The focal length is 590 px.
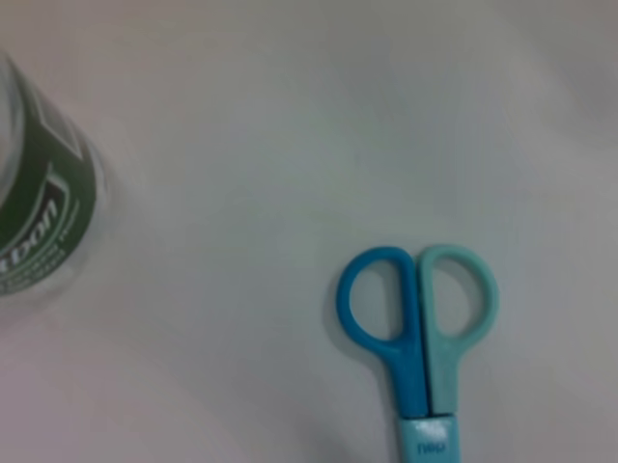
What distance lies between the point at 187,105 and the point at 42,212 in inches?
3.31

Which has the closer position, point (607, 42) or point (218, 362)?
point (218, 362)

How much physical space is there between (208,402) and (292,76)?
11.4 cm

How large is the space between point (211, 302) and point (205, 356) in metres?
0.02

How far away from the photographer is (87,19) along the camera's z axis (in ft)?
0.67

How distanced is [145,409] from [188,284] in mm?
41

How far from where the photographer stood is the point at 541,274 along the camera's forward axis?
0.20 meters

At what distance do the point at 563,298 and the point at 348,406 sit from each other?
0.272 feet

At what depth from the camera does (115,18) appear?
204 millimetres

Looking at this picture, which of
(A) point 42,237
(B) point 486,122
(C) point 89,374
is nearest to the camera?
(A) point 42,237

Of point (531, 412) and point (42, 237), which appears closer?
point (42, 237)

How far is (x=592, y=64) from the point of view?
0.22 meters

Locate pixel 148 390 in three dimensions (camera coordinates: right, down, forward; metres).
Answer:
(-0.049, 0.050, 0.188)

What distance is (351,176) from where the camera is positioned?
0.20 m

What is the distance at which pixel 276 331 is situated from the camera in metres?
0.19

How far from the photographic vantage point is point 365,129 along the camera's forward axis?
8.13 inches

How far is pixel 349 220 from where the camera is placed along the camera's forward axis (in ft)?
0.66

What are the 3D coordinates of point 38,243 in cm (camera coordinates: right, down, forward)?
(-6.0, 0.2, 13.6)

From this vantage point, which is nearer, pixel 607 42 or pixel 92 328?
pixel 92 328

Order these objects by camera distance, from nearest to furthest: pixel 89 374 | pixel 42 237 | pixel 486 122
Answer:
pixel 42 237 < pixel 89 374 < pixel 486 122

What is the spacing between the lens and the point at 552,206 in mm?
208

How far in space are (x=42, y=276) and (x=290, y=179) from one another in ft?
0.28

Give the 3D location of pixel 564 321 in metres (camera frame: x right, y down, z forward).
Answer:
(0.089, 0.030, 0.202)
